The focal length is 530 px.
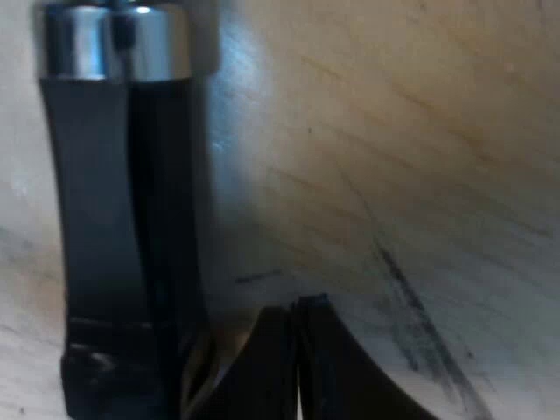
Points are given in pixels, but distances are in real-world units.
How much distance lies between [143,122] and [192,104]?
0.019 metres

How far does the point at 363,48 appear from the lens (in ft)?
0.307

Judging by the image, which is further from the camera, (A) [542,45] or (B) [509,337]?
(B) [509,337]

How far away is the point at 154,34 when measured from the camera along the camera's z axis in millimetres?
79

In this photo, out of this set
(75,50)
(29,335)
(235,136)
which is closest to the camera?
(75,50)

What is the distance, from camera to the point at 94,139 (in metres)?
0.082

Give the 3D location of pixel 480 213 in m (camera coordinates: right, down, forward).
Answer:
(0.038, -0.001, 0.105)

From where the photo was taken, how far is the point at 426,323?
0.381 ft

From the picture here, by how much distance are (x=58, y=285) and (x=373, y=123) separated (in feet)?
0.254

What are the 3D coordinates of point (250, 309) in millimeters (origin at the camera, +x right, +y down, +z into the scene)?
(-8, 20, 118)

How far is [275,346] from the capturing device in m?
0.094

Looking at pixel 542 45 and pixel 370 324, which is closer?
pixel 542 45

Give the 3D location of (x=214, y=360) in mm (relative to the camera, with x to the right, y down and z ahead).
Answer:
(-16, 32, 121)

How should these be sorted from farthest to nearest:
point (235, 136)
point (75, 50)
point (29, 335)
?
point (29, 335), point (235, 136), point (75, 50)

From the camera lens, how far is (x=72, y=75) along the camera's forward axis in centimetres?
7.8

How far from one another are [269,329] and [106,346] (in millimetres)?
29

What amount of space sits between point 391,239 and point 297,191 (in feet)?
0.071

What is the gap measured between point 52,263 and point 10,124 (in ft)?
0.102

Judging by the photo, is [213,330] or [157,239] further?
[213,330]

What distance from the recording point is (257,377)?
83 millimetres

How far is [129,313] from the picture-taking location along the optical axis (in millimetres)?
92

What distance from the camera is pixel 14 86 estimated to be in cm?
10.2
